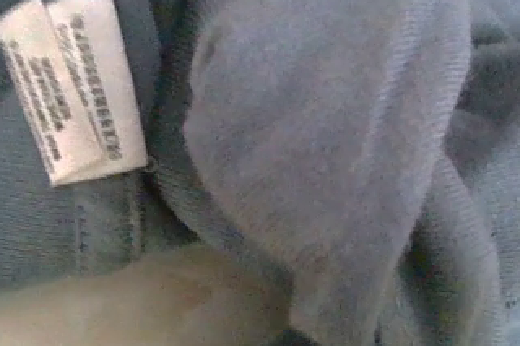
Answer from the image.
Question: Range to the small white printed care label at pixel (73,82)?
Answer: It's about 9.4 centimeters away.

